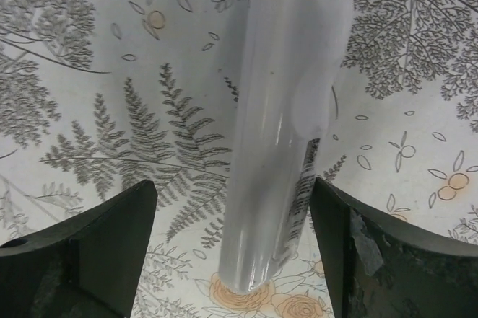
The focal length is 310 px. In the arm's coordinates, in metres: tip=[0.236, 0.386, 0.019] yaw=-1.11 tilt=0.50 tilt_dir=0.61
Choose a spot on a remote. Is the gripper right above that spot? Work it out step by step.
Remote: at (279, 117)
Where the gripper would land: (232, 185)
Gap right in the picture ≈ 0.020 m
Gap up in the picture ≈ 0.036 m
Picture right, in the arm's axes = (cos(yaw), sin(yaw)) = (cos(-1.11), sin(-1.11)) = (0.445, -0.896)
Picture up, in the arm's axes = (-sin(yaw), cos(yaw)) = (0.896, 0.445)
Move = gap right × picture right + gap up × picture up = 0.020 × (0.445, -0.896) + 0.036 × (0.896, 0.445) = (0.041, -0.002) m
New position = tip + move = (0.236, 0.386) + (0.041, -0.002) = (0.277, 0.384) m
Distance to move = √(0.041² + (-0.002)²) = 0.041 m
Lined up (within 0.02 m)? 0.041 ≥ 0.02, so no
